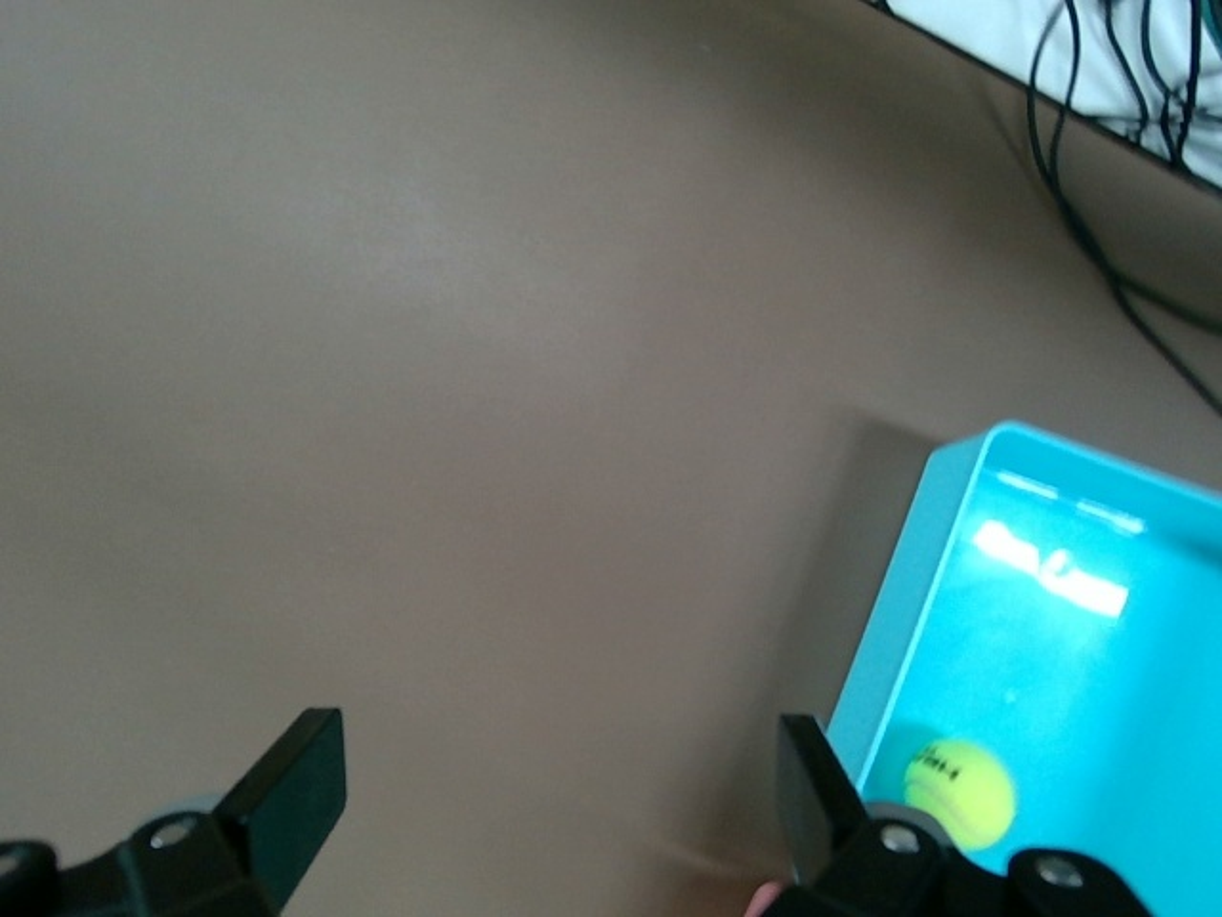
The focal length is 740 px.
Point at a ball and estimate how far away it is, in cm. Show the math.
Location: (955, 788)
Edge pixels: (938, 822), (992, 755)
Size in the image = √((992 − 938)² + (822 − 755)²) = 86 px
Physical size ≈ 5.6 cm
Distance from the camera = focal length × physical size ÷ size in the image = 740 × 5.6 ÷ 86 = 48.2 cm
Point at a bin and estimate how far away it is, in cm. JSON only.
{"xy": [900, 610], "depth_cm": 46.2}
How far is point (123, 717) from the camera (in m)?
0.518
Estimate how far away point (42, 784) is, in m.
0.516
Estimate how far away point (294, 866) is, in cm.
12.7
